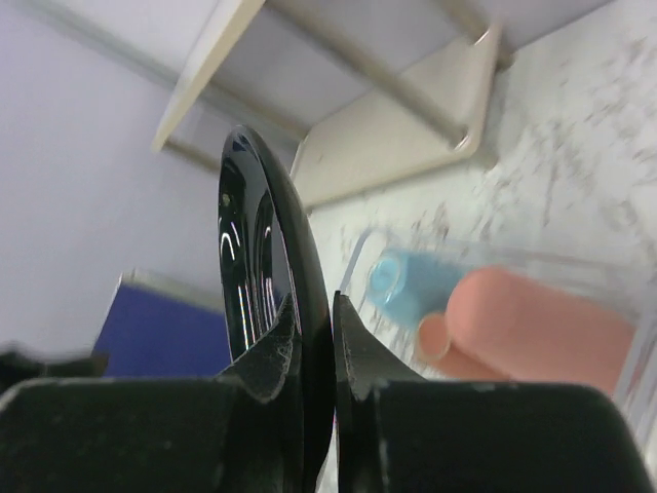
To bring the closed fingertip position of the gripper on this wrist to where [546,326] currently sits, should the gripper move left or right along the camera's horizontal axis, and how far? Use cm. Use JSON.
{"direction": "right", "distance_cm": 14.2}

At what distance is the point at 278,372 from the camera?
7.9cm

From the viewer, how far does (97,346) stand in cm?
63.8

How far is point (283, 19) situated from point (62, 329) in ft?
2.191

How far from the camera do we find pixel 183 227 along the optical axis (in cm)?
84.2

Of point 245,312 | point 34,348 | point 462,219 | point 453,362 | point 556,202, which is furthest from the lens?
point 34,348

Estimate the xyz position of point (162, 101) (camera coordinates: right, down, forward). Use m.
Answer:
(-0.343, -0.306, 0.834)

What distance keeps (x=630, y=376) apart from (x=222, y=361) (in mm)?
594

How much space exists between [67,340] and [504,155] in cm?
78.1

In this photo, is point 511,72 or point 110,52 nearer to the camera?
point 511,72

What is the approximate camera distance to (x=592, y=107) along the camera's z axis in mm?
422

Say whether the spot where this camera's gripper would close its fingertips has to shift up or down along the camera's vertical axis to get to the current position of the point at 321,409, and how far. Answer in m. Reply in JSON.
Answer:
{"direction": "down", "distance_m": 0.019}

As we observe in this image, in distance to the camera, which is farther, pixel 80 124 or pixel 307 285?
pixel 80 124

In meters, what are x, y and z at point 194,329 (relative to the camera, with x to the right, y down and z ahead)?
(-0.232, 0.143, 0.701)

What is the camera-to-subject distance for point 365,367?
8.1cm

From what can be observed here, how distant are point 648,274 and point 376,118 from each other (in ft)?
1.486

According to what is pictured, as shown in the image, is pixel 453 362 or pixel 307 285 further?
pixel 453 362

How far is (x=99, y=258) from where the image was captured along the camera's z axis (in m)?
0.756

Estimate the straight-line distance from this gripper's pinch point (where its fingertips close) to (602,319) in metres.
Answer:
0.240

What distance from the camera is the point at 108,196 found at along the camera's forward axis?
77.0cm

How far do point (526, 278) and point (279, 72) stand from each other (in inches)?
24.90

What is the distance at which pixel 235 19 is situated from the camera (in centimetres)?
36.6

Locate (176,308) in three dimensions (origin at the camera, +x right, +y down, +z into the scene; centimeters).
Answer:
(-26.2, 10.6, 69.4)

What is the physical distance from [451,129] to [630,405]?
0.314 meters

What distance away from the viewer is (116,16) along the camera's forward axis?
0.726m

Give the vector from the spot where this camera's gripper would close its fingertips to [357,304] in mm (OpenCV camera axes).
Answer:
(51, 69, 485)

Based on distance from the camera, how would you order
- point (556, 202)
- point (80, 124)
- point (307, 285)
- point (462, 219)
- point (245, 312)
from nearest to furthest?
point (307, 285) → point (245, 312) → point (556, 202) → point (462, 219) → point (80, 124)
